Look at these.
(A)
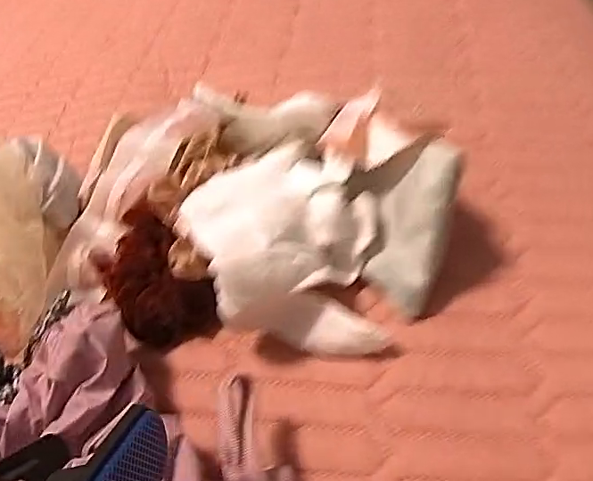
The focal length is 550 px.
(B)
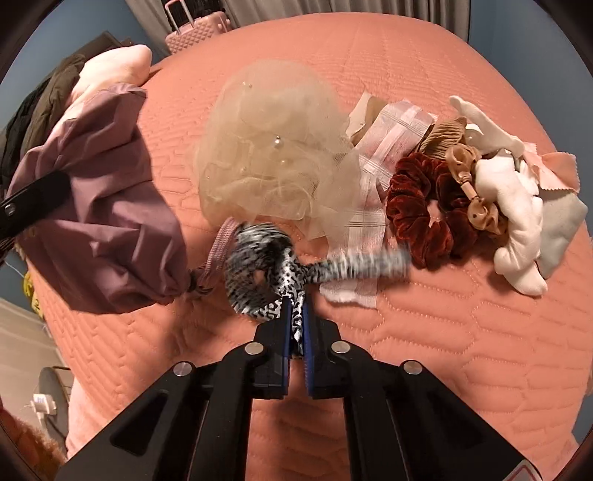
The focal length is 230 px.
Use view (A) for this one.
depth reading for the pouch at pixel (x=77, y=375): 0.202 meters
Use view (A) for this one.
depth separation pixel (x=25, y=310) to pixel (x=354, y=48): 0.128 meters
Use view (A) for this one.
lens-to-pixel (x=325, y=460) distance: 0.197 meters
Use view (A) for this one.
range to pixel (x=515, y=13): 0.373 meters
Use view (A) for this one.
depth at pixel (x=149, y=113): 0.382 meters
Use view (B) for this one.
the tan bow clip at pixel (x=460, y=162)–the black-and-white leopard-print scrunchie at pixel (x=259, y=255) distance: 0.128 meters
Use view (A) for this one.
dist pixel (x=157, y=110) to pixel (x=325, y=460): 0.278 meters
